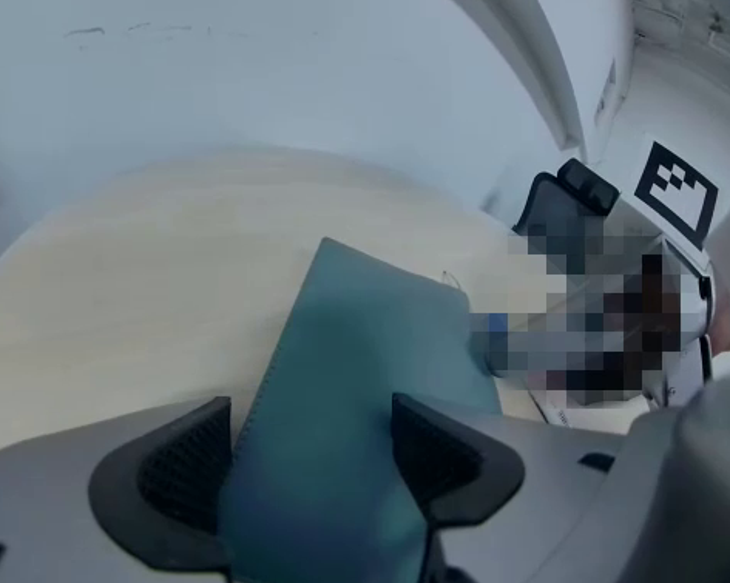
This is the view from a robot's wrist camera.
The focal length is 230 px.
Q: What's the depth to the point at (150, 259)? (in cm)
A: 13.8 centimeters.
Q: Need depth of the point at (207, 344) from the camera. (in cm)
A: 11.9 centimeters.
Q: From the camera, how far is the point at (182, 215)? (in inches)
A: 7.4 inches.
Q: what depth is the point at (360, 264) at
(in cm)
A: 16.0 centimeters.
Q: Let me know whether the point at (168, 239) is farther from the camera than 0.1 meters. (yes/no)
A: Yes.
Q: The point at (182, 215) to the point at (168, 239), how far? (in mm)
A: 47 millimeters.
